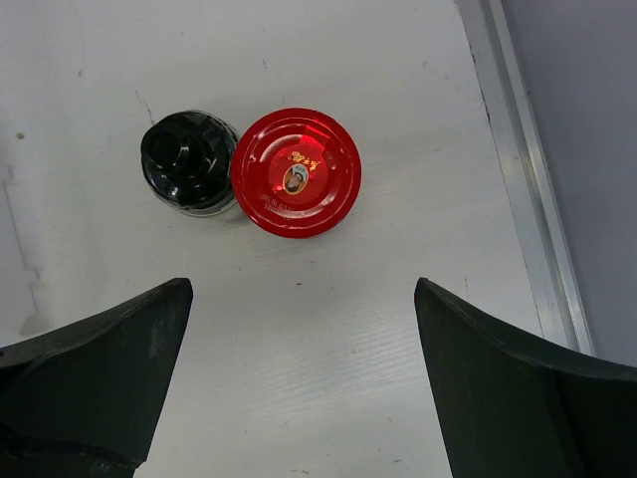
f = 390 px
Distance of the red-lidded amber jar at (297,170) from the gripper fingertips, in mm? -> 72 mm
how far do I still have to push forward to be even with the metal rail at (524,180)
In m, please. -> 0.184 m
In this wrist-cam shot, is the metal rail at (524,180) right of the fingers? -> yes
